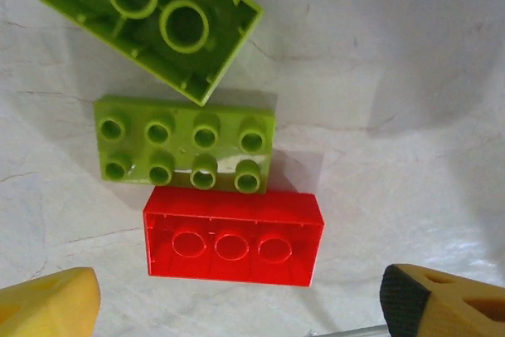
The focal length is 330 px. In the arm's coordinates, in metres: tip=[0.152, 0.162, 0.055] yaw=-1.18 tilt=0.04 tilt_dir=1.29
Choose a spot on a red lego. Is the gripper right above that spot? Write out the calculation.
Red lego: at (211, 234)
Spot straight below the gripper: (242, 226)
Error right in the image ≈ -0.013 m
Error up in the image ≈ -0.007 m
Image right, in the arm's axes = (cos(yaw), sin(yaw)) = (cos(-1.18), sin(-1.18)) = (0.381, -0.925)
Image up, in the arm's axes = (-sin(yaw), cos(yaw)) = (0.925, 0.381)
Move = error right × image right + error up × image up = -0.013 × (0.381, -0.925) + (-0.007) × (0.925, 0.381) = (-0.011, 0.009) m
Goal = tip + move = (0.152, 0.162) + (-0.011, 0.009) = (0.141, 0.171) m
Length of the move = √((-0.011)² + 0.009²) = 0.014 m
Lined up (within 0.02 m)? 0.014 < 0.02, so yes
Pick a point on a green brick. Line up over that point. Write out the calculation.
Green brick: at (168, 13)
Spot straight below the gripper: (242, 226)
Error right in the image ≈ -0.020 m
Error up in the image ≈ 0.071 m
Image right, in the arm's axes = (cos(yaw), sin(yaw)) = (cos(-1.18), sin(-1.18)) = (0.381, -0.925)
Image up, in the arm's axes = (-sin(yaw), cos(yaw)) = (0.925, 0.381)
Move = error right × image right + error up × image up = -0.020 × (0.381, -0.925) + 0.071 × (0.925, 0.381) = (0.058, 0.046) m
Goal = tip + move = (0.152, 0.162) + (0.058, 0.046) = (0.210, 0.208) m
Length of the move = √(0.058² + 0.046²) = 0.074 m
Lined up before the move (within 0.02 m)? 0.074 ≥ 0.02, so no
